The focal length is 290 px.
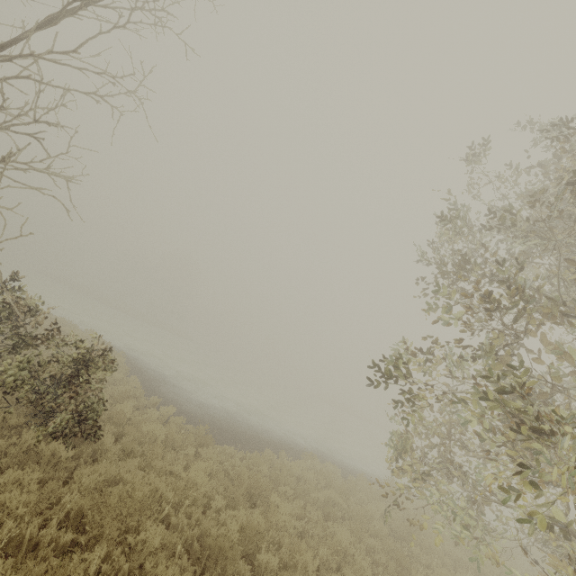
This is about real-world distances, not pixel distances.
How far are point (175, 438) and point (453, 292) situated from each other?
818cm

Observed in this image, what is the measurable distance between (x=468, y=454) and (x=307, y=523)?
477 centimetres

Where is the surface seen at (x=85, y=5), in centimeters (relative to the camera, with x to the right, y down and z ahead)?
(-402, -559, 571)

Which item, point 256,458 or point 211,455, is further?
point 256,458

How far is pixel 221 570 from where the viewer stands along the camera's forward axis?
15.9ft

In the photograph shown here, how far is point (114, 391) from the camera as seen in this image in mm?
10227

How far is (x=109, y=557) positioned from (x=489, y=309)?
6.74m

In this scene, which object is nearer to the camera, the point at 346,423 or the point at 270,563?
the point at 270,563

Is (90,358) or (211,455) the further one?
(211,455)

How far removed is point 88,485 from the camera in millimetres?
5066

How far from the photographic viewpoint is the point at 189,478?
6.84 meters

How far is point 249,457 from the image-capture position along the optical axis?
10.2m

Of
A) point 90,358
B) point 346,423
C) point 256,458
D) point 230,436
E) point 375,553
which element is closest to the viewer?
point 90,358

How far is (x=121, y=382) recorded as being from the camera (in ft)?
37.1

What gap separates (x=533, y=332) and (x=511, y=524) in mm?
27421

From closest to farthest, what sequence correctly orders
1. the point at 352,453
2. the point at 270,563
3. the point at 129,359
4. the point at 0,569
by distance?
the point at 0,569 < the point at 270,563 < the point at 129,359 < the point at 352,453

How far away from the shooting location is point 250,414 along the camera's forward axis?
18422 mm

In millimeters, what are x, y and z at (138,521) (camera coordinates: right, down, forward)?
(-2626, 4093, 5047)
